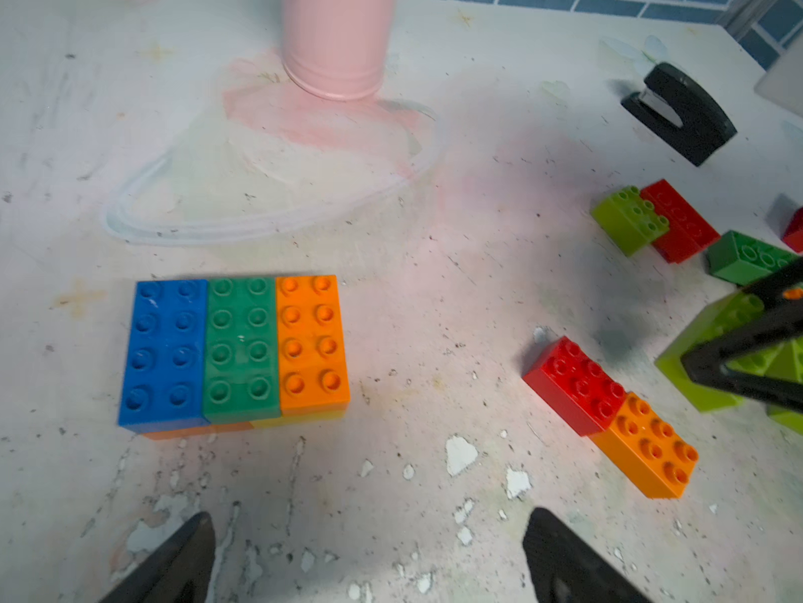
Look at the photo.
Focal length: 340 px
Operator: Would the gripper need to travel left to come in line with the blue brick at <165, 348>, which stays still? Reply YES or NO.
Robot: YES
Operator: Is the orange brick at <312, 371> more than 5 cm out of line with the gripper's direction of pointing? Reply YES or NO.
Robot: NO
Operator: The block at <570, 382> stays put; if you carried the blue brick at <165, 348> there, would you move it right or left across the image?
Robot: right
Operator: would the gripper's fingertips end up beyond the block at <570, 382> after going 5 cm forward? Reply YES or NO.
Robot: NO
